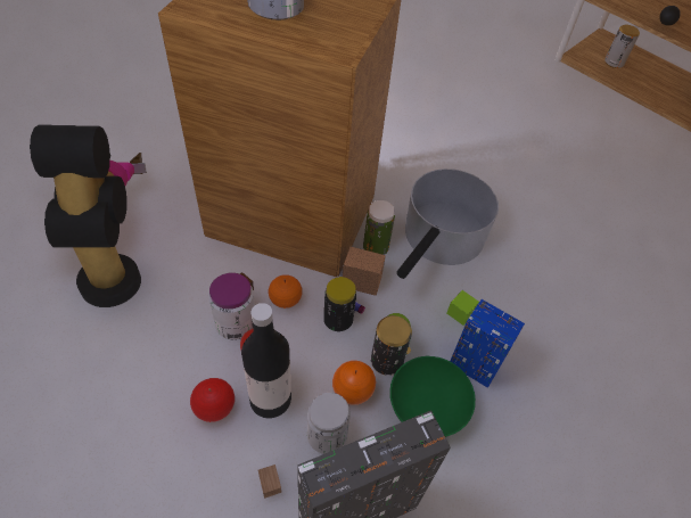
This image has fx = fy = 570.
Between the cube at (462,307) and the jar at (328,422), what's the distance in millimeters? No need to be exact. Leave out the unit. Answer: 393
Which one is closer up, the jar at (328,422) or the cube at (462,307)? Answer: jar
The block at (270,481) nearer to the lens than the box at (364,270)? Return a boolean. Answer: True
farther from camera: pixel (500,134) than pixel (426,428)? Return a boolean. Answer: True
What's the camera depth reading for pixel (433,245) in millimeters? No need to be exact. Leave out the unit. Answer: 1260
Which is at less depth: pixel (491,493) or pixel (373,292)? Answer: pixel (491,493)
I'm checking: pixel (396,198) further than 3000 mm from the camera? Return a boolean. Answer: False
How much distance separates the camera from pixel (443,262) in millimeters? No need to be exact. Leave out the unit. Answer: 1294
